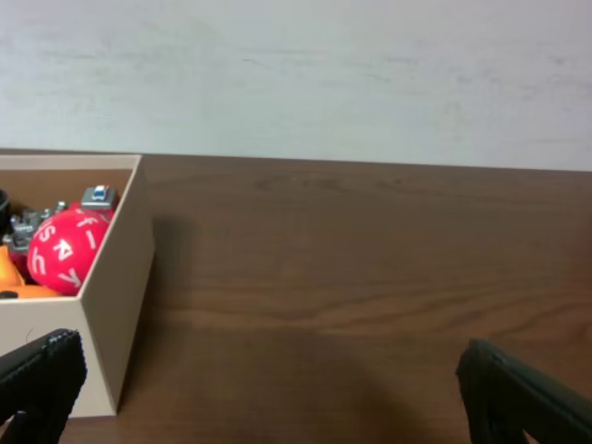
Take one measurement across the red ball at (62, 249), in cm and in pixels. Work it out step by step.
Physical span ≈ 5.7 cm
Edges: (45, 285), (82, 211)
Apparent span = sqrt((82 - 45)^2 + (285 - 211)^2) = 83 px
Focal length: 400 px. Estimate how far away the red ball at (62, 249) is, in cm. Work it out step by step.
Depth = focal length * physical span / apparent span = 400 * 5.7 / 83 = 27.5 cm
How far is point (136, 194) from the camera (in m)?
0.326
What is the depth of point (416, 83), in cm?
54.9
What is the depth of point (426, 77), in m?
0.545
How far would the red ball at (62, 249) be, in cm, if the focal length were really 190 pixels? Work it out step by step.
Depth = focal length * physical span / apparent span = 190 * 5.7 / 83 = 13.0 cm
